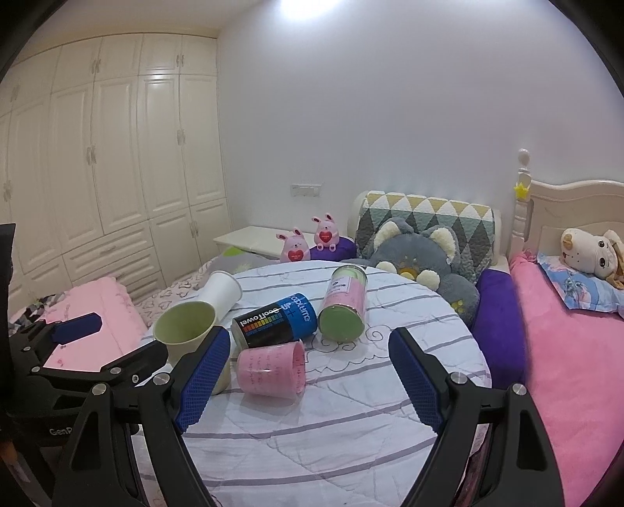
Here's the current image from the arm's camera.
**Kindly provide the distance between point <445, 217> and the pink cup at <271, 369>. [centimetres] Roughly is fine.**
98 centimetres.

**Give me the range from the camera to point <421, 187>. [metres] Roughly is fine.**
1.06 metres.

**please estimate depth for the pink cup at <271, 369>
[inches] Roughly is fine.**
9 inches.

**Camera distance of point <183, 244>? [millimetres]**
1841 millimetres.

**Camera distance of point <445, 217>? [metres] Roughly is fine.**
0.91 metres.

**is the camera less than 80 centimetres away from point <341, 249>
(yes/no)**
No.

